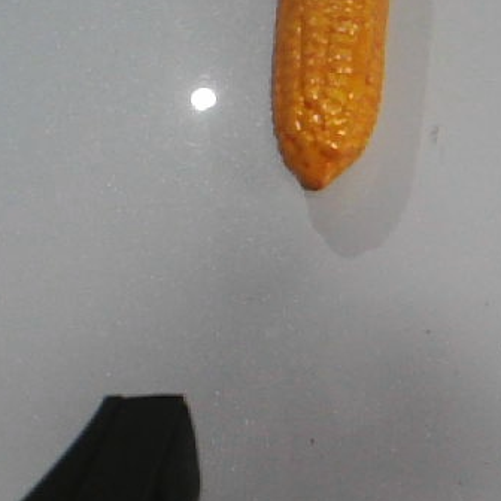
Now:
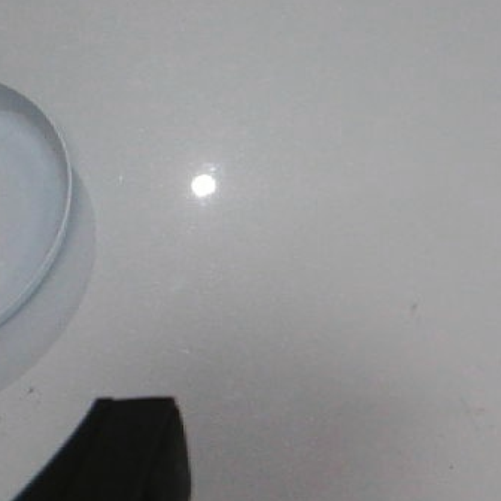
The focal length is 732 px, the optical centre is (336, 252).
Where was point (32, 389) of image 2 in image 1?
out of view
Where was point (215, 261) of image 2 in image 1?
[154, 96]
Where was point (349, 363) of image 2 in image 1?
[350, 215]
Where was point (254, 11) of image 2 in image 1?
out of view
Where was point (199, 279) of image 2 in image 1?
[133, 122]
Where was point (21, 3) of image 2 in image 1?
out of view
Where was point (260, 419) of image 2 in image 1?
[231, 302]
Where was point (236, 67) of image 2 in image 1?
out of view
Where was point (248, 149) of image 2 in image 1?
out of view
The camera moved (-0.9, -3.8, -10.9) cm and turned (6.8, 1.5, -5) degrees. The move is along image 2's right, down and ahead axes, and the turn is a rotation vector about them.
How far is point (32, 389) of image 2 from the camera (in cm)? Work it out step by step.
Match in image 1: out of view, so can't triangulate
Depth ≈ 37.6 cm
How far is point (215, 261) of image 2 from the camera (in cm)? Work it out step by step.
Match in image 1: (154, 96)
Lens distortion: small
Corrected for the turn = (154, 96) rotated by (-6.8, -1.5, 5) degrees = (148, 168)
Disparity in y = 168 − 261 = -93 px
Pixels from centre = 168 − 252 = -84 px
Depth = (focal length × move down − pixels from centre × move ahead) ÷ disparity = (732 × (-3.8) − (-84) × (-10.9)) ÷ (-93) = (-2781.6 − 915.6) ÷ (-93) = -3697.2 ÷ (-93) = 39.8 cm
